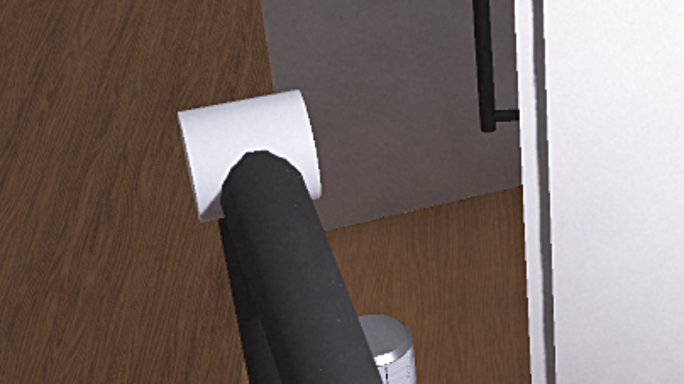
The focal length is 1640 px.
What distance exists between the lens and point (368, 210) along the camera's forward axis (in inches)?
55.30

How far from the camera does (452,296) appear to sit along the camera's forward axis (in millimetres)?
1315

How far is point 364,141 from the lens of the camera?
1367 millimetres

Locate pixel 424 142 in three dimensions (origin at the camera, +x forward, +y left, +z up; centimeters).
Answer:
(138.2, -6.9, 4.1)

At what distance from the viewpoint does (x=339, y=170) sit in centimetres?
137.6

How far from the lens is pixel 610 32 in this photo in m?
0.809

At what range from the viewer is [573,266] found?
891mm

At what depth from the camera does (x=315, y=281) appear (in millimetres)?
844

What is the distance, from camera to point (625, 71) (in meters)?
0.820

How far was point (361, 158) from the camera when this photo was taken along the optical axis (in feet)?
4.510
